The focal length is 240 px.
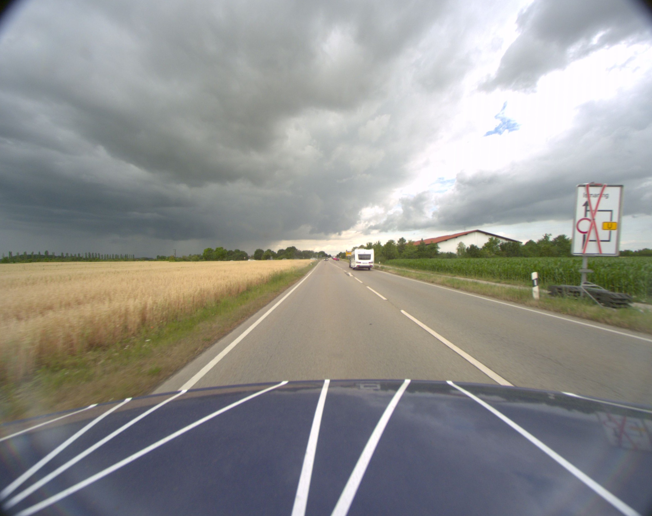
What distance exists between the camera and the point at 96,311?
5.49m

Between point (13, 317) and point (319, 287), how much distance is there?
10.5 m

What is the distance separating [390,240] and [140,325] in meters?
65.0

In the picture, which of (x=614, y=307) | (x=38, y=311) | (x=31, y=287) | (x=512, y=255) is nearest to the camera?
(x=38, y=311)

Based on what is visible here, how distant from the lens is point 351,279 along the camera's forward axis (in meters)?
18.0

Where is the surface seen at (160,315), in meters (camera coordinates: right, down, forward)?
(-3.86, 1.34, 5.55)

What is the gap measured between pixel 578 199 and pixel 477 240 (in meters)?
77.1

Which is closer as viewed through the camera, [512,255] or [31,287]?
[31,287]

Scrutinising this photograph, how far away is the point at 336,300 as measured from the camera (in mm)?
9266

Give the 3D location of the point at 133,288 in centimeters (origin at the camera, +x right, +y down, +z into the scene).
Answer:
(-603, 97, 751)

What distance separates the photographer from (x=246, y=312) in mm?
7326

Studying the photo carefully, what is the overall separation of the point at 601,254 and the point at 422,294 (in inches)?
220

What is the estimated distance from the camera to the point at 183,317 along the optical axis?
5.63 meters

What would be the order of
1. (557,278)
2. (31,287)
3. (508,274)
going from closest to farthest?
(31,287) < (557,278) < (508,274)

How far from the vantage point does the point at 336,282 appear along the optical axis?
52.2 ft

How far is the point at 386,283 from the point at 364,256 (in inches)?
635

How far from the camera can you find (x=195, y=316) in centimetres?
624

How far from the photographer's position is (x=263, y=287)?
40.6 feet

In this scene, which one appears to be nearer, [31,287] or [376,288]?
[31,287]

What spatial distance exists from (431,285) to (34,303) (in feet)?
51.8

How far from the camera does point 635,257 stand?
627 cm

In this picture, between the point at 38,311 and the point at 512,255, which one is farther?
the point at 512,255

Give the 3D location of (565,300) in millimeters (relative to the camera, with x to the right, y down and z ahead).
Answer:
(6607, 1178, 6473)
